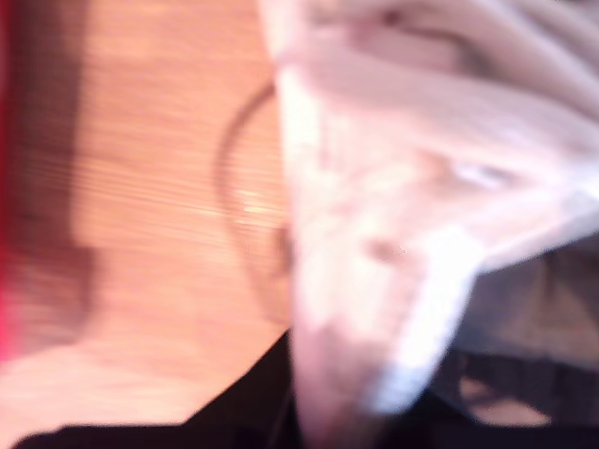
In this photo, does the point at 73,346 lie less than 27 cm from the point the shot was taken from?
Yes
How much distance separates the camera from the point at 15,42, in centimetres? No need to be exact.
17 cm
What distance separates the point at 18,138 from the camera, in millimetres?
180 mm
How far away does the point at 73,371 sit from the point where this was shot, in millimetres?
199 mm
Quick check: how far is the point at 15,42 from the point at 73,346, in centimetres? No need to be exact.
12 cm
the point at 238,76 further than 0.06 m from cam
Yes
